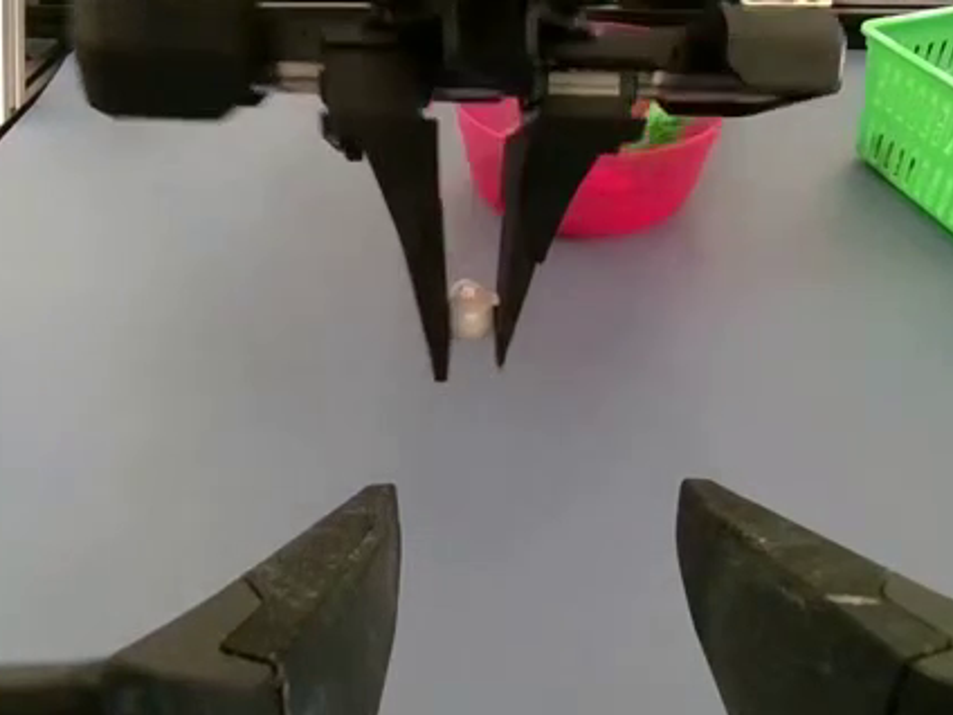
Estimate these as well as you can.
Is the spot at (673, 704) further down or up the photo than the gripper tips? Down.
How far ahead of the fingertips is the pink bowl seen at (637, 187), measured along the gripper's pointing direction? 7.9 inches.
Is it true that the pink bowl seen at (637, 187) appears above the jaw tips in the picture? Yes.
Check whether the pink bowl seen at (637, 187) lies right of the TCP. Yes.
